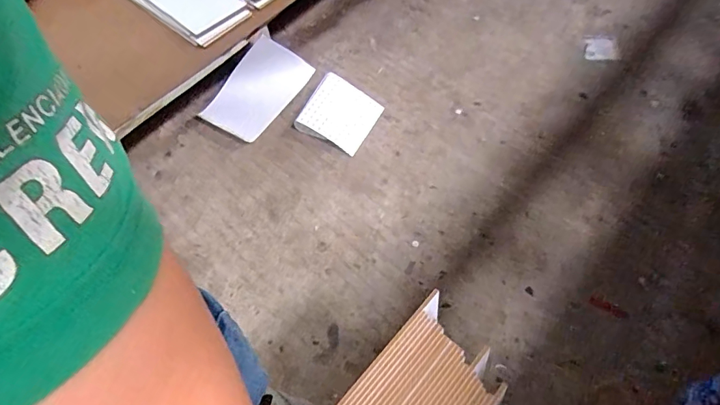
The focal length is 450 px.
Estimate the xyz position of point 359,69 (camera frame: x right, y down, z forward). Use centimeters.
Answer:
(-0.2, -26.7, 90.2)

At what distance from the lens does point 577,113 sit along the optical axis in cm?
82.9

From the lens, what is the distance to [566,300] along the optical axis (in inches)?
25.90

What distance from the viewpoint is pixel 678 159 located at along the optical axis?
751 millimetres

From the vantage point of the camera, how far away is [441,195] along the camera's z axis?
745 millimetres

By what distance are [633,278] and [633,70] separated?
1.300 ft

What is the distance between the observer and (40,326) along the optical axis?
0.345 feet

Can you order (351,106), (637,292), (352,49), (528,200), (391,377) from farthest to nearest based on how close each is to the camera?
(352,49) > (351,106) > (528,200) > (637,292) > (391,377)

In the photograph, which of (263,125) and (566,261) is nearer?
(566,261)

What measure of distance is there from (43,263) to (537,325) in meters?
0.642

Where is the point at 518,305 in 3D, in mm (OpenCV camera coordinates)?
(230, 150, 651)

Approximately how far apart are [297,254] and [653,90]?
27.88 inches

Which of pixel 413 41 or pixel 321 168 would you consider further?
pixel 413 41

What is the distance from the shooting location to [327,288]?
670 millimetres

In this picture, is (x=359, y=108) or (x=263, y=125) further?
(x=263, y=125)

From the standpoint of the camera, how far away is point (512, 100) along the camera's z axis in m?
0.851

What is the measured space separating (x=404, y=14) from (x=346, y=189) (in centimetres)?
47.9

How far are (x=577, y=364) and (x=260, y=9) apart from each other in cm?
79.2

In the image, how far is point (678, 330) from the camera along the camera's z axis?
627 millimetres

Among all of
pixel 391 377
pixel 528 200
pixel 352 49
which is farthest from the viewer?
pixel 352 49

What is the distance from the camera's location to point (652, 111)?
0.807 m

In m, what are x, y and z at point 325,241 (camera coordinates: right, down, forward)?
(-0.054, 0.061, 0.708)

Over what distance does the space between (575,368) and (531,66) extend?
1.916ft
